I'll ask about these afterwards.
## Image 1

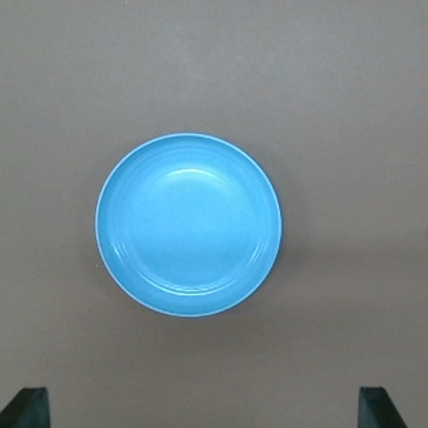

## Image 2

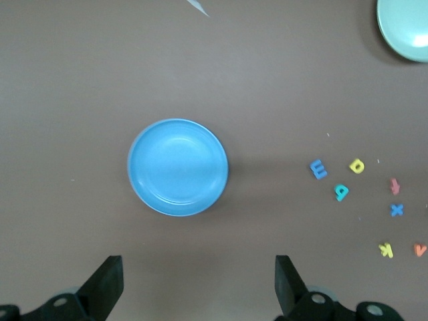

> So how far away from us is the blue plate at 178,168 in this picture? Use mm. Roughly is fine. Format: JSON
{"value_mm": 535}
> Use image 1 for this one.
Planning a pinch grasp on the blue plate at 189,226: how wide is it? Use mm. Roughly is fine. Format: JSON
{"value_mm": 198}
